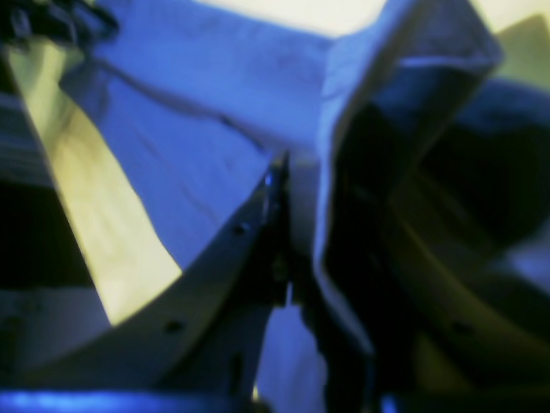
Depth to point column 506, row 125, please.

From the lens, point column 506, row 125 is about 15.3 cm away.

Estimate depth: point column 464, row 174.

The distance between the lens and point column 464, row 174 is 16.4 cm.

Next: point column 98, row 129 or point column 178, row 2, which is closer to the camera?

Weighing point column 98, row 129 against point column 178, row 2 for camera distance, the nearer is point column 178, row 2.

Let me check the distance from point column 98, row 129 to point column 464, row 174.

A straight line from point column 98, row 129 to point column 464, row 174 would be 40.3 cm long.

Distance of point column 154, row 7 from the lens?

From the viewpoint of this photo, point column 154, row 7 is 38.9 cm away.

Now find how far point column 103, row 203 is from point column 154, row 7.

Straight-line distance, point column 154, row 7 to point column 103, row 203: 21.1 cm.

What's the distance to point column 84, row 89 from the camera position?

Point column 84, row 89 appears at a camera distance of 48.0 cm.

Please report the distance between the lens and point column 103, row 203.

The picture puts point column 103, row 203 at a depth of 41.8 cm.

